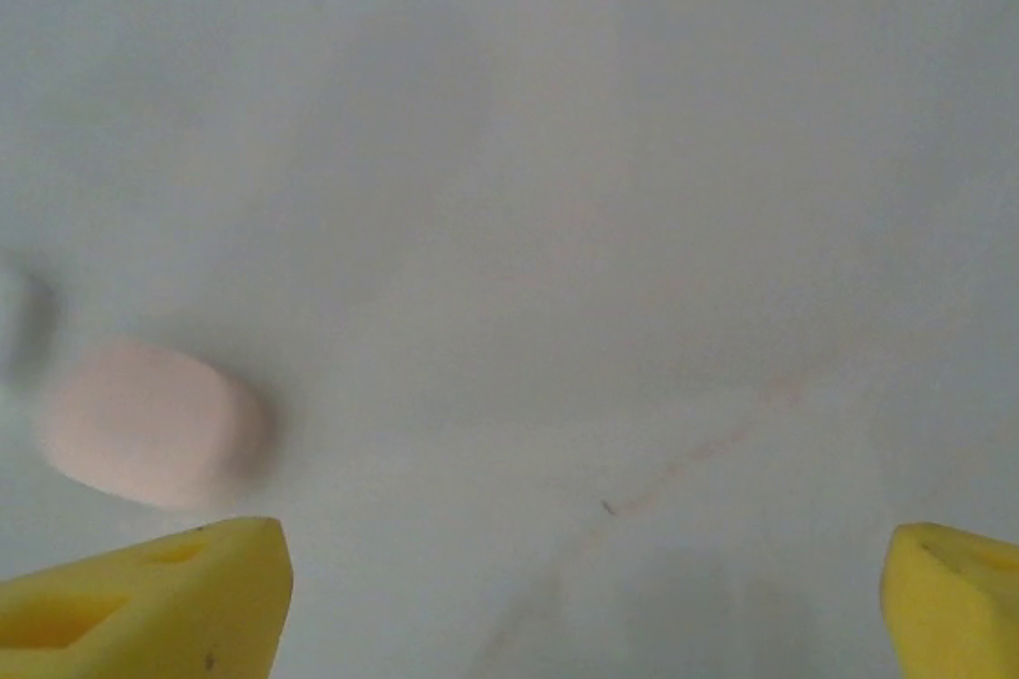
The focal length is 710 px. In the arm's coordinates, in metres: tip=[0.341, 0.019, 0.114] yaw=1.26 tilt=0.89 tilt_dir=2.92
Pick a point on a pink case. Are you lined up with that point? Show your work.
Pink case: at (154, 424)
Spot straight below the gripper: (626, 586)
Gap right in the image ≈ -0.126 m
Gap up in the image ≈ 0.038 m
Image right, in the arm's axes = (cos(yaw), sin(yaw)) = (cos(1.26), sin(1.26)) = (0.306, 0.952)
Image up, in the arm's axes = (-sin(yaw), cos(yaw)) = (-0.952, 0.306)
Move = gap right · image right + gap up · image up = -0.126 · (0.306, 0.952) + 0.038 · (-0.952, 0.306) = (-0.075, -0.108) m
New position = tip + move = (0.341, 0.019) + (-0.075, -0.108) = (0.266, -0.089) m
Distance to move = √((-0.075)² + (-0.108)²) = 0.131 m
Lined up (within 0.02 m)? 0.131 ≥ 0.02, so no
